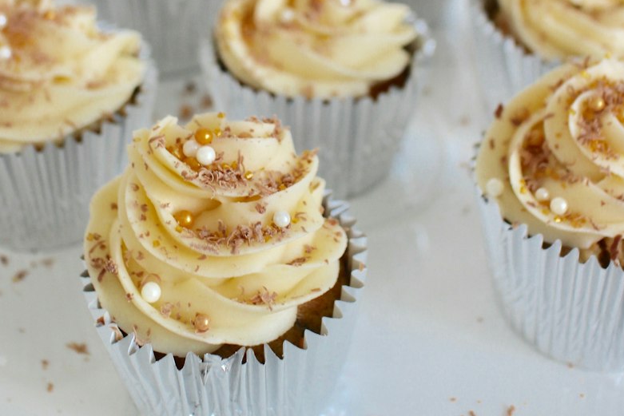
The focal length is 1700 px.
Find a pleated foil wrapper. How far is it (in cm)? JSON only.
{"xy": [240, 378], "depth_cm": 43.1}
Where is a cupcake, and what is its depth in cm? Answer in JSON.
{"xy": [223, 283], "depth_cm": 43.5}
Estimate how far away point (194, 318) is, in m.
0.430
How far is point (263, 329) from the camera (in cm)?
43.4
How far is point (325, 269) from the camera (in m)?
0.443
